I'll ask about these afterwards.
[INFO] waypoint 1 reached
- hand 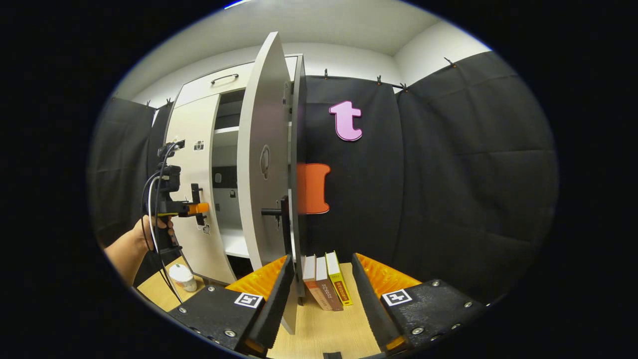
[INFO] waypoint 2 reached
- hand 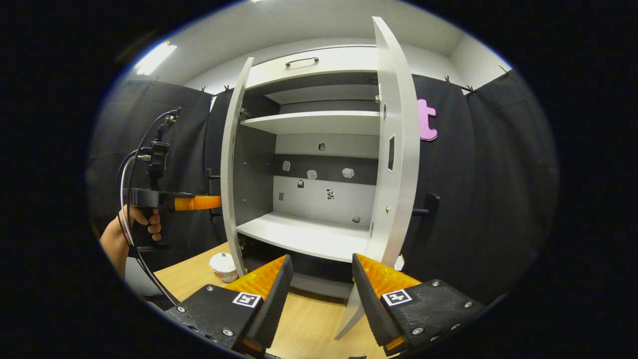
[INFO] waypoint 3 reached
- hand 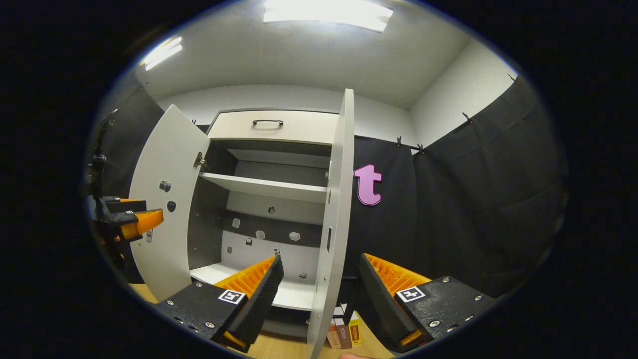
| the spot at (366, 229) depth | 56 cm |
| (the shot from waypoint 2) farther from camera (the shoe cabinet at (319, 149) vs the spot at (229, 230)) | the shoe cabinet at (319, 149) |
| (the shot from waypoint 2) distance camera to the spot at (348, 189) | 49 cm |
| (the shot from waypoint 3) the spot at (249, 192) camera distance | 48 cm |
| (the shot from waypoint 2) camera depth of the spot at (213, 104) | 82 cm |
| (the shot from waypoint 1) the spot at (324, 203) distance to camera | 54 cm |
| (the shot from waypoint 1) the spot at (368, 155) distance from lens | 57 cm |
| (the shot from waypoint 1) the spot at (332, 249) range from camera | 57 cm |
